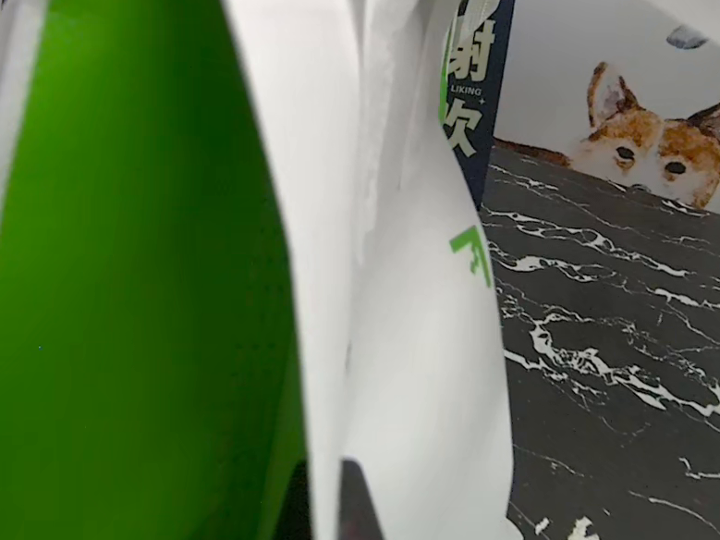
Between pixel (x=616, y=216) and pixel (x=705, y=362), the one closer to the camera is pixel (x=705, y=362).
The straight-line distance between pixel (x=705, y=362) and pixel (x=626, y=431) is 9.6cm.
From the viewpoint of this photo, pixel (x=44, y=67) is 6.6cm away.
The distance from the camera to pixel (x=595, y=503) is 35.0cm.
